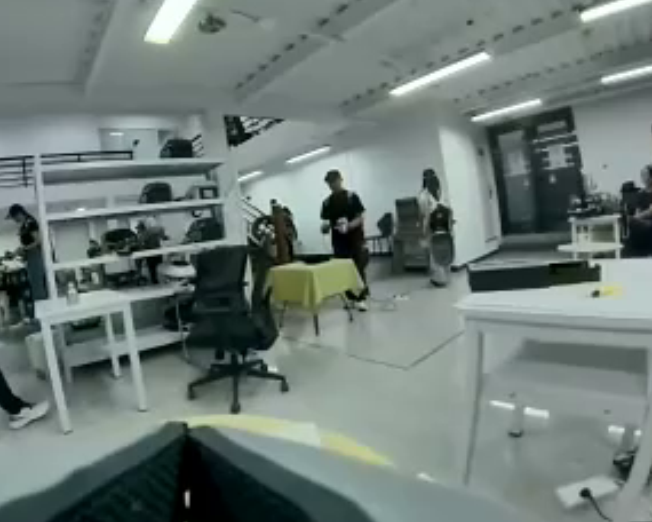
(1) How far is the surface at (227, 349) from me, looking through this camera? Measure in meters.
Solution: About 2.085 meters.
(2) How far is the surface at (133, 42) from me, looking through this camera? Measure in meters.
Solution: About 2.534 meters.
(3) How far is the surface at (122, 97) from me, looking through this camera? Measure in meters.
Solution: About 3.237 meters.
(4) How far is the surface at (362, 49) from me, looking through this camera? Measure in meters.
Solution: About 3.920 meters.
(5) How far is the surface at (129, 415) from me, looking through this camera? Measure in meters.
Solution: About 1.909 meters.
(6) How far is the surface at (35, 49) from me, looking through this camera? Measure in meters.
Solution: About 2.025 meters.
